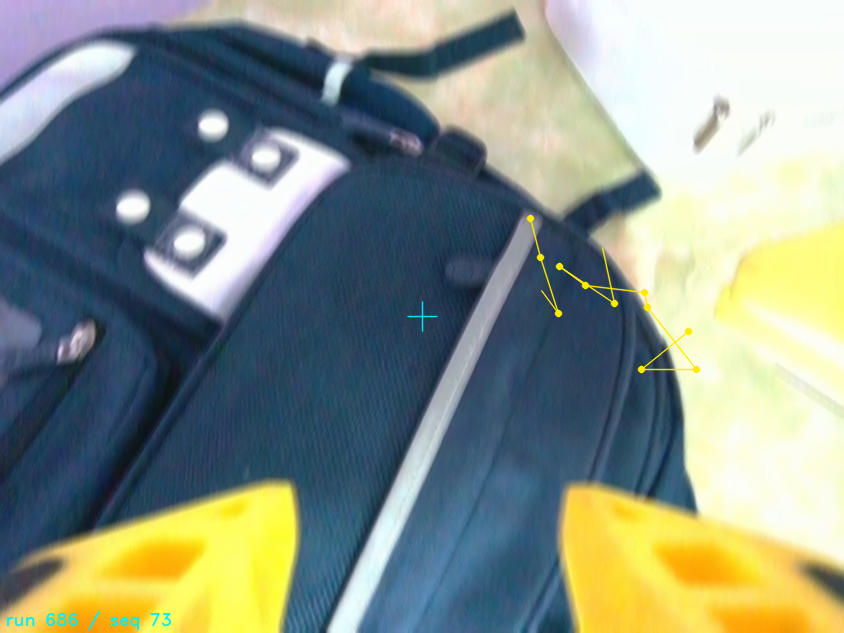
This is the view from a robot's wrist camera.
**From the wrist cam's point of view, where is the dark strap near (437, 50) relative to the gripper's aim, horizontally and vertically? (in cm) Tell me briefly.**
Adjust 0.3 centimeters to the right and 5.6 centimeters up.

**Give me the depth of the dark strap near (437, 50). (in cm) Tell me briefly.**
Roughly 43.0 centimeters from the viewpoint.

